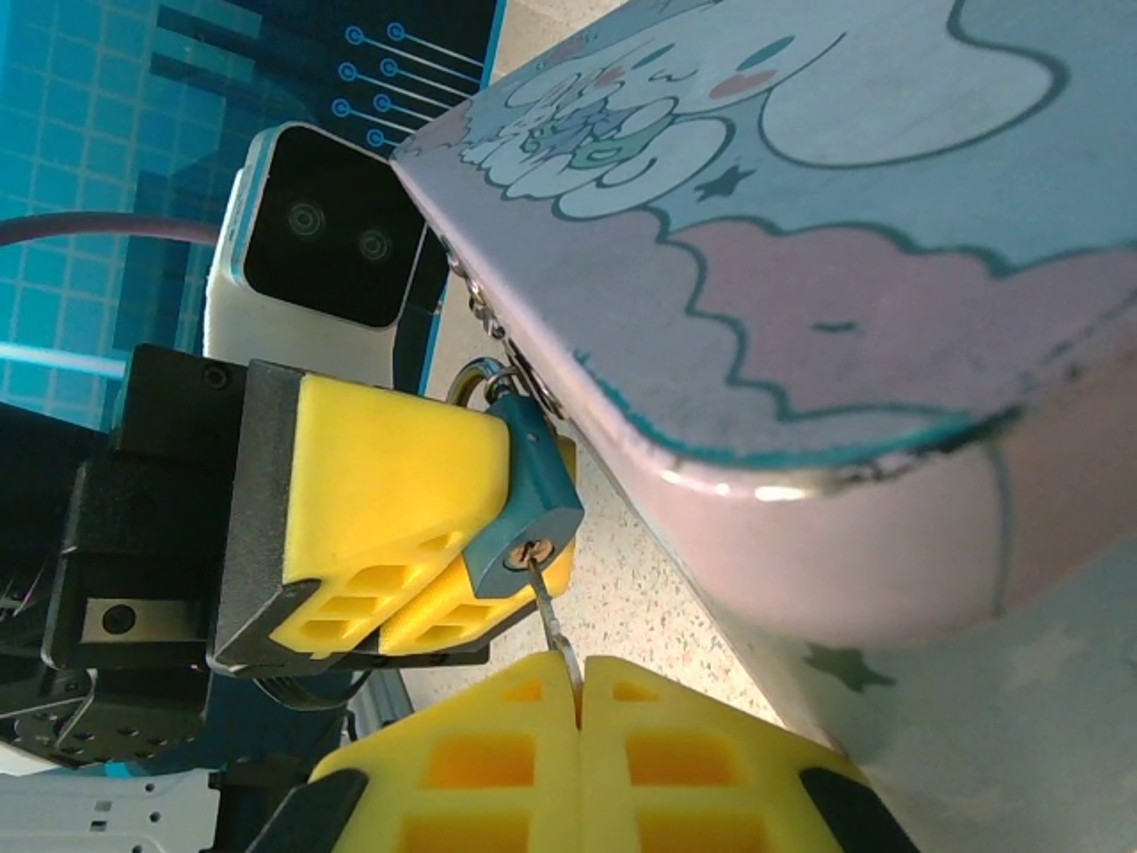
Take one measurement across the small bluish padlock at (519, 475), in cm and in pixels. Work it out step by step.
True span ≈ 3.5 cm
Edge pixels: (512, 380), (527, 584)
Span in pixels = sqrt((527 - 512)^2 + (584 - 380)^2) = 205 px
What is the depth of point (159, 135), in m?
0.66
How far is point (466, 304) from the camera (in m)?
0.63
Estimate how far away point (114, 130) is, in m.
0.65
